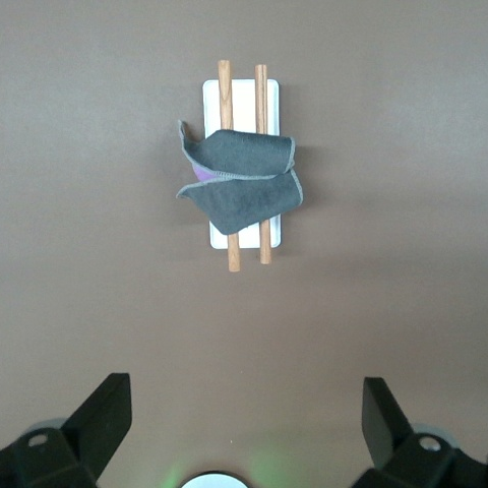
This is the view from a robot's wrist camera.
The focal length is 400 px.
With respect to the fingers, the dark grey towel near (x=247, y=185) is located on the left.
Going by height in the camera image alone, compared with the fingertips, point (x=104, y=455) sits lower.
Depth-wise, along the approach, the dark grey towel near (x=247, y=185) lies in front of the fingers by 30.8 cm.
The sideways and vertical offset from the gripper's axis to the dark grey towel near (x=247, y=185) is 2.0 cm to the left and 10.9 cm up.
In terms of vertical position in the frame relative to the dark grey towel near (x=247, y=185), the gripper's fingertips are further down.
